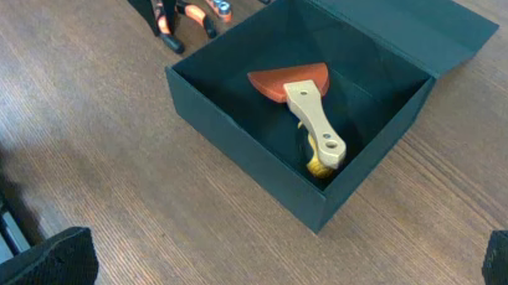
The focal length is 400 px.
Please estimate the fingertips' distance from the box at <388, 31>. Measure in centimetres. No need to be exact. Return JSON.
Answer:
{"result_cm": 40}
